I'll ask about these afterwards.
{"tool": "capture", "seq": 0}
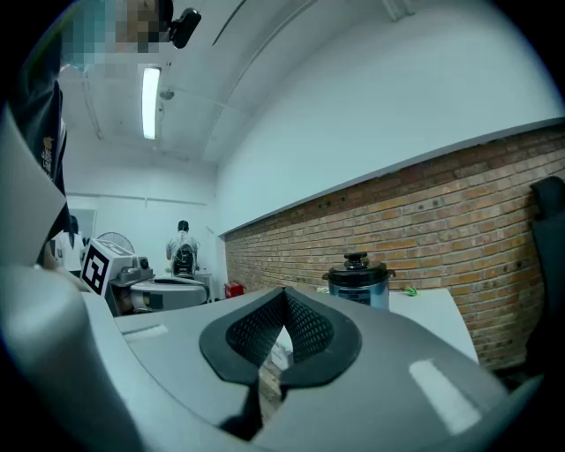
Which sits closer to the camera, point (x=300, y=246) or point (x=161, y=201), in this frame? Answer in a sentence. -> I'd say point (x=300, y=246).
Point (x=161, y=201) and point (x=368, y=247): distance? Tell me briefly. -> ~3.37m
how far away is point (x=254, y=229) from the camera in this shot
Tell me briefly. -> Approximately 1.73m.
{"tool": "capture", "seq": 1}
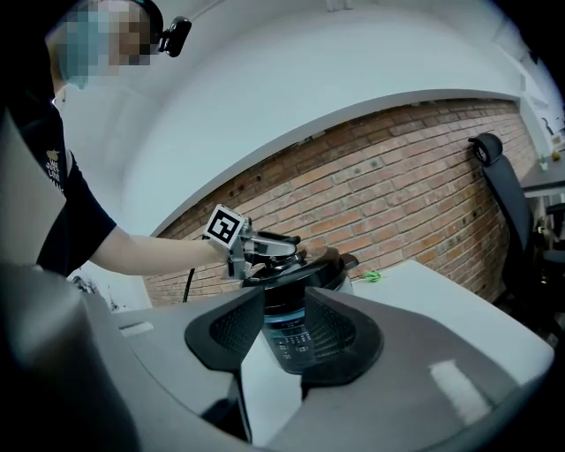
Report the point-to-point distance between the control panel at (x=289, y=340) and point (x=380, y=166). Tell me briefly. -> Best guess: 0.67m.
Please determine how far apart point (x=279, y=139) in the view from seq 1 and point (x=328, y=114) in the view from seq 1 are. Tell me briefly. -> roughly 0.22m
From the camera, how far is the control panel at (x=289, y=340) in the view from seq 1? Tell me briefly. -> Maybe 0.17m.
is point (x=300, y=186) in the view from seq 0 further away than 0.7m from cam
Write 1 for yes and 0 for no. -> 1
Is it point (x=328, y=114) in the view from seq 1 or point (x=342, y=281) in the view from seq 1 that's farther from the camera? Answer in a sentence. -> I'd go with point (x=328, y=114) in the view from seq 1.
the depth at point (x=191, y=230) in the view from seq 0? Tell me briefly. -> 2.40m from the camera.
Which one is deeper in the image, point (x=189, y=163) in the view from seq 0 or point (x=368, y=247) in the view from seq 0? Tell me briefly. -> Point (x=189, y=163) in the view from seq 0, by depth.
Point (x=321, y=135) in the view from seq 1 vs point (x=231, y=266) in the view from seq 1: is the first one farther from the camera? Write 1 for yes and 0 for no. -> 1
